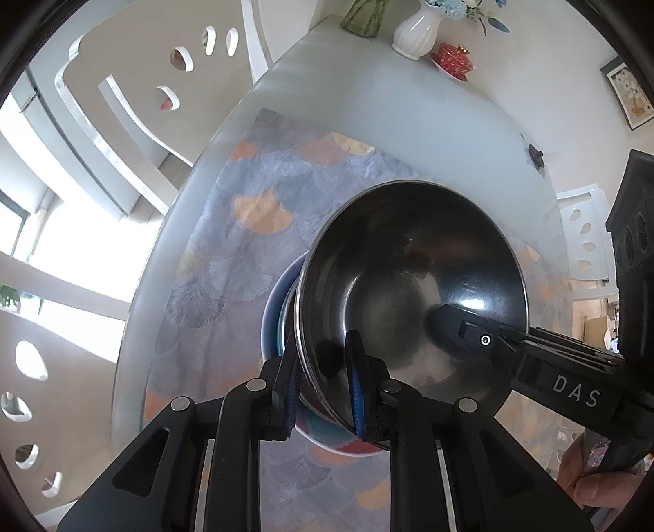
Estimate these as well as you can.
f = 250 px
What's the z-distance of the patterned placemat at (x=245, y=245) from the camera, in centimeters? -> Estimated at 20.5 centimeters.
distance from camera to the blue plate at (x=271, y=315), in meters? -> It's roughly 0.128 meters from the lens.
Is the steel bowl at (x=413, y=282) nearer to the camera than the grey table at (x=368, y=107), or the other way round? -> The steel bowl is nearer.
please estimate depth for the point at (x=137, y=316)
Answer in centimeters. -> Estimated at 16.6 centimeters.
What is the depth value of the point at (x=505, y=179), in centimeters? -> Approximately 36.4 centimeters.
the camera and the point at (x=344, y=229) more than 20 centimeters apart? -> no
